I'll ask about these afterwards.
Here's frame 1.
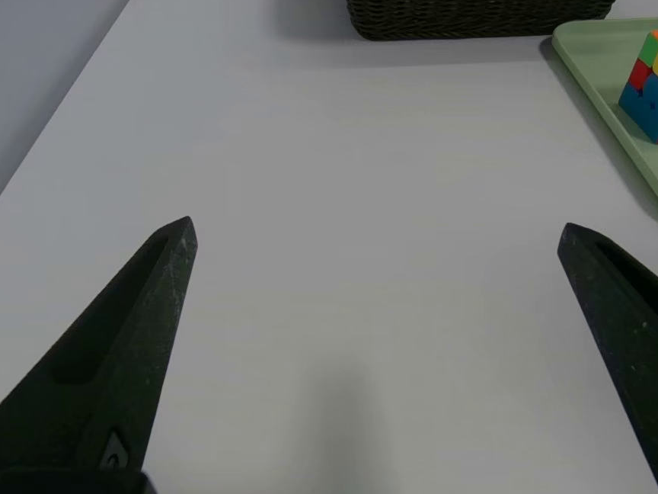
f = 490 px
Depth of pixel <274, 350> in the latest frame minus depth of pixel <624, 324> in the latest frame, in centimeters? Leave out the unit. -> 14.8
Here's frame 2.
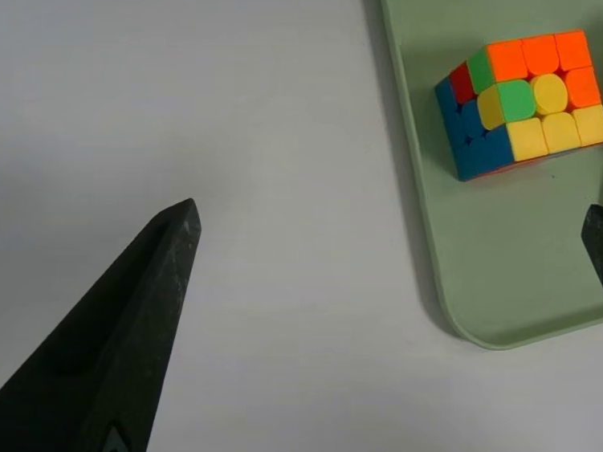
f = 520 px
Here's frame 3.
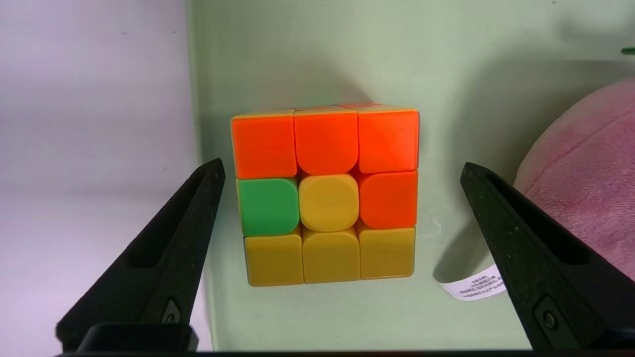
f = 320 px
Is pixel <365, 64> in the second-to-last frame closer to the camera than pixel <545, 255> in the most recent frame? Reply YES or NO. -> NO
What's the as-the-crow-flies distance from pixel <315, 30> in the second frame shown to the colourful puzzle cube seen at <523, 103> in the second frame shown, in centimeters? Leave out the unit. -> 11.5
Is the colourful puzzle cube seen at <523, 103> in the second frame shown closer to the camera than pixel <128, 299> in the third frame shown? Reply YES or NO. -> NO
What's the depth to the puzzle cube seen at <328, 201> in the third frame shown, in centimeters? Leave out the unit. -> 10.0
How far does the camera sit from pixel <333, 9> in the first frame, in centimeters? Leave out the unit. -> 51.5
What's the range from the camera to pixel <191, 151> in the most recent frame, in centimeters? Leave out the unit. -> 15.1
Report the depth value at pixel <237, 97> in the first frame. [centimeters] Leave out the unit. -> 40.4
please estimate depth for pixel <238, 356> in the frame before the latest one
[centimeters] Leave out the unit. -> 25.6
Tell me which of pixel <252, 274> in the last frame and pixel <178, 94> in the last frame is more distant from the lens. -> pixel <178, 94> in the last frame
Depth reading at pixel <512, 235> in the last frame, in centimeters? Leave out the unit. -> 9.1
